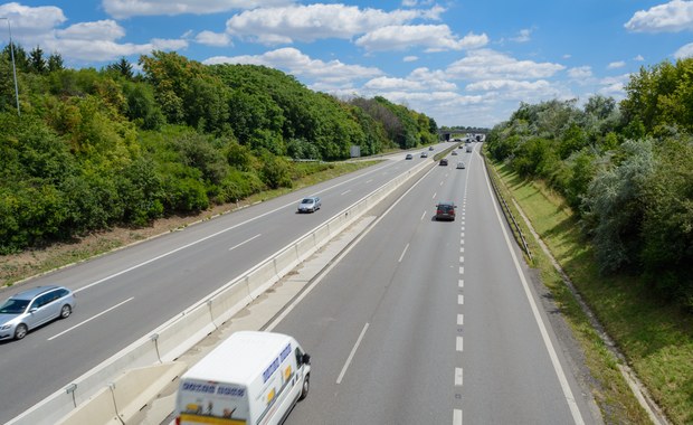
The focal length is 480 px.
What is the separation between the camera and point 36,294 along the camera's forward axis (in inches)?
657

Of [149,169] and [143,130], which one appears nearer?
[149,169]

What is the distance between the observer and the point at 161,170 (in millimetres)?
38750

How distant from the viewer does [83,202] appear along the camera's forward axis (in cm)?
2820

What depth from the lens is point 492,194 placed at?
51719 millimetres

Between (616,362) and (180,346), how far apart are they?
12.1 metres

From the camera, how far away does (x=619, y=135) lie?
50.2 meters

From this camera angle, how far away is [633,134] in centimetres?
4547

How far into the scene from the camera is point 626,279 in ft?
61.0

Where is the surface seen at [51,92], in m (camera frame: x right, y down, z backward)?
(-32.39, -13.22, -52.91)

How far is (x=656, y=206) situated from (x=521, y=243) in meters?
10.4

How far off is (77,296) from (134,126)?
35.5m

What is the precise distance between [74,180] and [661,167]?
100ft

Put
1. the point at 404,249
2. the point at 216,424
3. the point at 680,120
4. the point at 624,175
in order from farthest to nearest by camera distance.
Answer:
the point at 680,120, the point at 404,249, the point at 624,175, the point at 216,424

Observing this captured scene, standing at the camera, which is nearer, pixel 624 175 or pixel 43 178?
pixel 624 175

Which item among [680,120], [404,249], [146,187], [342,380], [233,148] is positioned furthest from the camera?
[233,148]

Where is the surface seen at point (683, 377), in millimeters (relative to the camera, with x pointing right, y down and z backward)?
(8352, 4086, -11922)

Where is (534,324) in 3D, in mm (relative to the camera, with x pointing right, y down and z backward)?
(6108, 3643, -15602)

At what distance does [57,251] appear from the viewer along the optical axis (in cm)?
2642

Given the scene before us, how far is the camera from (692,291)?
14.5 meters

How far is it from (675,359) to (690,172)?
664 centimetres

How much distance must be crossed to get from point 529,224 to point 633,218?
1529 cm

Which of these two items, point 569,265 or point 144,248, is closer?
point 569,265
